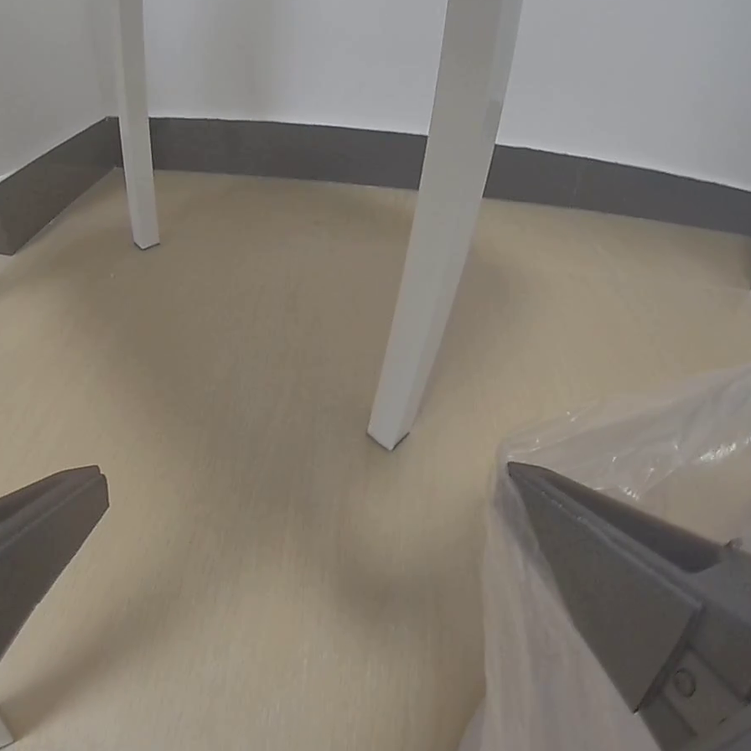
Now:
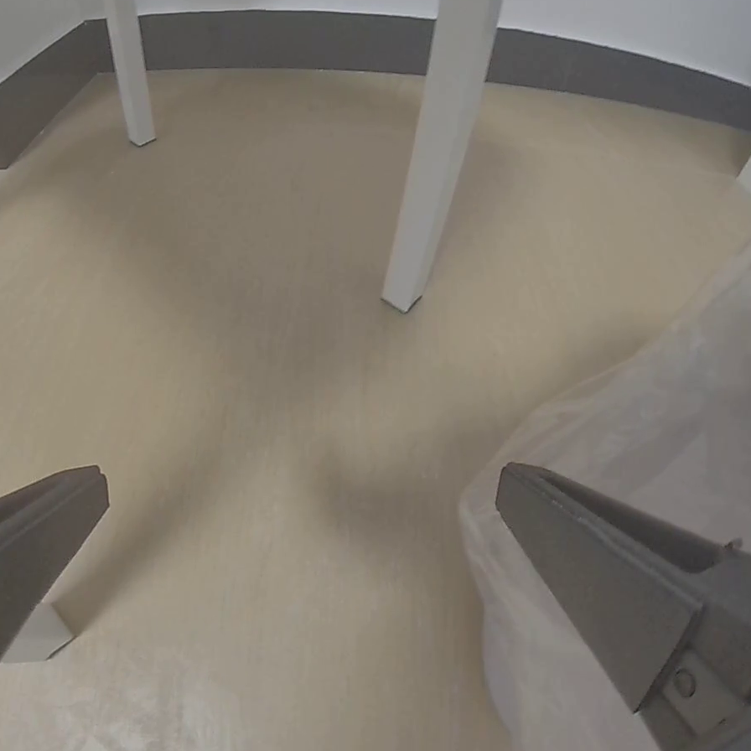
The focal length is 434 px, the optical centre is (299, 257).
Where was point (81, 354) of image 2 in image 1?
[55, 461]
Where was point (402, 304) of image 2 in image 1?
[387, 441]
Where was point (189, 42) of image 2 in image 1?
[202, 147]
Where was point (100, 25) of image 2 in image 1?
[114, 123]
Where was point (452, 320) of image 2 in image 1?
[439, 459]
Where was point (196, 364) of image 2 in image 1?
[168, 487]
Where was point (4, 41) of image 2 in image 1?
[23, 131]
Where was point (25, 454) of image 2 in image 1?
out of view
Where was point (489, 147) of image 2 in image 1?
[491, 268]
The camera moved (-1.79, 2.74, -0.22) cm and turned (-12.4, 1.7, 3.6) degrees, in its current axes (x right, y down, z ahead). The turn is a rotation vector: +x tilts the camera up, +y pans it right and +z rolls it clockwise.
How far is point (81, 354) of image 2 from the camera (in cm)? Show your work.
Match in image 1: (55, 461)
Lens distortion: too large to triangulate
Depth ~ 30.6 cm
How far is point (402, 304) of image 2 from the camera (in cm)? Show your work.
Match in image 1: (387, 441)
Lens distortion: too large to triangulate
Depth ~ 33.3 cm
